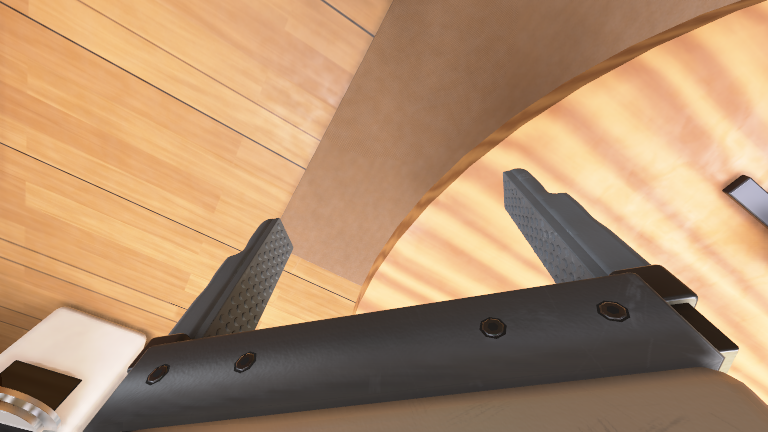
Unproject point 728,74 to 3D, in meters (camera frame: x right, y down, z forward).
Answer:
(0.326, -0.134, 0.287)

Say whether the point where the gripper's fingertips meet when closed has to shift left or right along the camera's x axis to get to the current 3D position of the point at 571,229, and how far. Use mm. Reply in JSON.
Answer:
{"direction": "right", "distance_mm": 55}

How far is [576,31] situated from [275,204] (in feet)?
3.944

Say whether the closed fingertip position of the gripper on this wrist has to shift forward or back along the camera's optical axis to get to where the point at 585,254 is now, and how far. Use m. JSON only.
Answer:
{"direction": "back", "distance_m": 0.068}

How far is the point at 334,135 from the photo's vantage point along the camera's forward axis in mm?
1094

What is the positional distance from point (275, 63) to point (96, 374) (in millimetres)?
1645

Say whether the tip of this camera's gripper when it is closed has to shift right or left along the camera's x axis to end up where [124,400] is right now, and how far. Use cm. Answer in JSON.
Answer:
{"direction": "left", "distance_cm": 5.6}

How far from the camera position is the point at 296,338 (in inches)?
2.57

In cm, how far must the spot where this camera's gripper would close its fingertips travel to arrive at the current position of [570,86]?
28.3

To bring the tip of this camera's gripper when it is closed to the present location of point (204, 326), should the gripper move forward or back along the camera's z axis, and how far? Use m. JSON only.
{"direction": "back", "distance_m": 0.057}

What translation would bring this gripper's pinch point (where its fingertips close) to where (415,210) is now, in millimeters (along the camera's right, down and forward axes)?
(38, -5, 245)

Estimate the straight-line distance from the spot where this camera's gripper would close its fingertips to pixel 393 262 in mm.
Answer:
265

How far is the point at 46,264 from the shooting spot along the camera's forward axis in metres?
1.441

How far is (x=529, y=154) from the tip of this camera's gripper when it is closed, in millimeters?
244

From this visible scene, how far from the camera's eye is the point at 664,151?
0.324m

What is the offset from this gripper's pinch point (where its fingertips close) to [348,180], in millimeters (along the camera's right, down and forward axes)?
(-141, -137, 1028)

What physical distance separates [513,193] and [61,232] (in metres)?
1.925

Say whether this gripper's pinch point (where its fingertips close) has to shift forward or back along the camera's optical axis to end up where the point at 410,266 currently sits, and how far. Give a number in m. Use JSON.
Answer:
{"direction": "forward", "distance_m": 0.257}

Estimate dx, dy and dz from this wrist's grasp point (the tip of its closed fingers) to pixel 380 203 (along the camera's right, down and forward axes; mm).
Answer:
(-17, -49, 1075)

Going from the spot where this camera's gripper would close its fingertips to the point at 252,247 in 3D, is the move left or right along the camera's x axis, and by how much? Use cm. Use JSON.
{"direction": "left", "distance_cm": 6.1}
